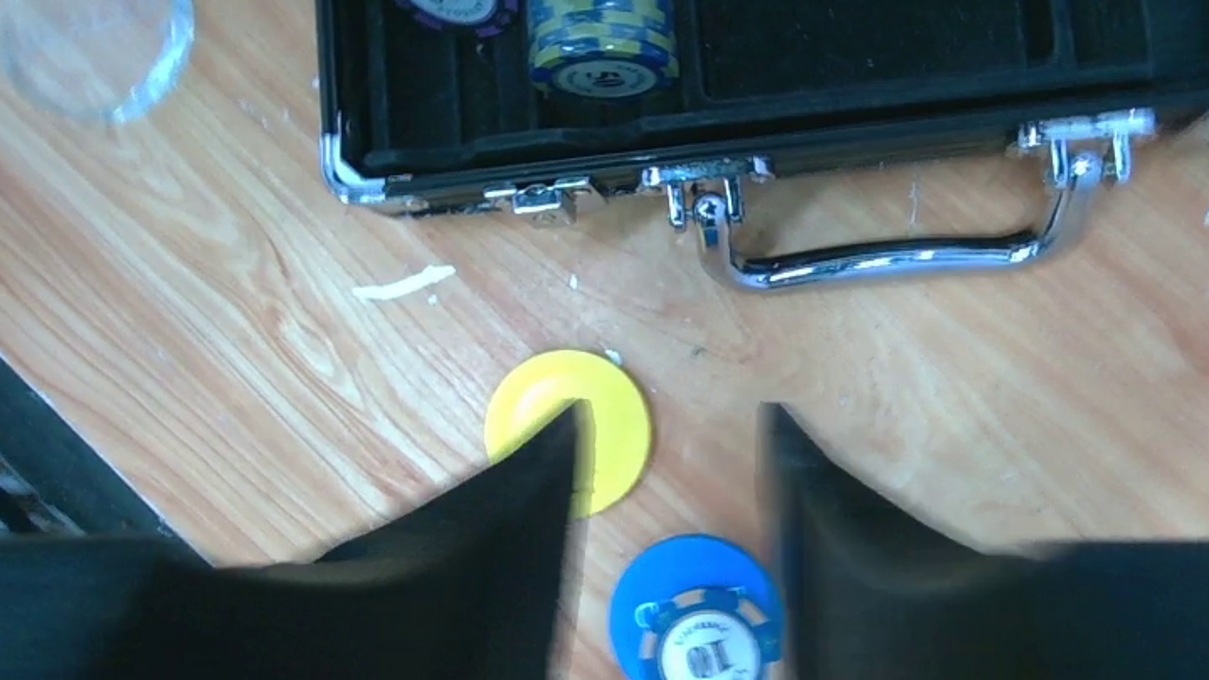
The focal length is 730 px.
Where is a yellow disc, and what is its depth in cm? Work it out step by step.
Location: (567, 376)
Edge pixels: (503, 381), (643, 468)
Span in the image = sqrt((643 - 503)^2 + (468 - 381)^2) = 165 px
True span: about 5.0 cm
Depth = focal length * true span / span in the image = 730 * 5.0 / 165 = 22.1 cm
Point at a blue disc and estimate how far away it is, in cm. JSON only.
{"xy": [695, 561], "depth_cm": 21.1}
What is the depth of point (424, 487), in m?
0.224
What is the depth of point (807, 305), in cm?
21.6
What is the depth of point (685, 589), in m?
0.209
